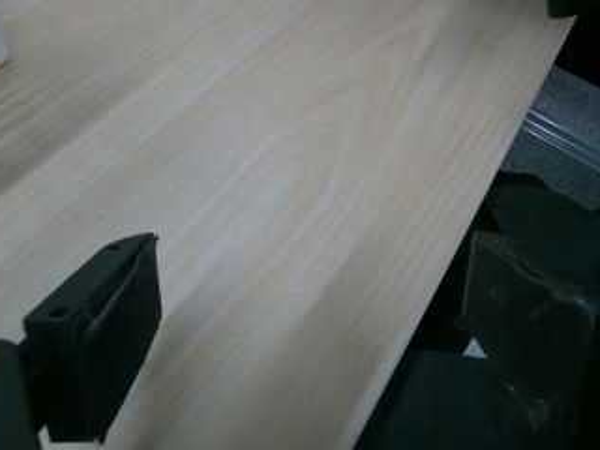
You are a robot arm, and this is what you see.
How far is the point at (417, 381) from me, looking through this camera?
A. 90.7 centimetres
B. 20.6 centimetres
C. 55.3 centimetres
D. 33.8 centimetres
B. 20.6 centimetres

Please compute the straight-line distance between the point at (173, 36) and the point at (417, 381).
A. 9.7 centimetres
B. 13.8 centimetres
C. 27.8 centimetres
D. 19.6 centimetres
D. 19.6 centimetres

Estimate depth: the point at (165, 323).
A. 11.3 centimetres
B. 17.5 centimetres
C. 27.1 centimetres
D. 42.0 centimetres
A. 11.3 centimetres

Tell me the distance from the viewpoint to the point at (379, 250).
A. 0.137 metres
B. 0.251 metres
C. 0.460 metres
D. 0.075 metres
A. 0.137 metres

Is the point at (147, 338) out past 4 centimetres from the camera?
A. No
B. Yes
B. Yes

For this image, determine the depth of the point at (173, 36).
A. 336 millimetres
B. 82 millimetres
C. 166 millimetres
C. 166 millimetres

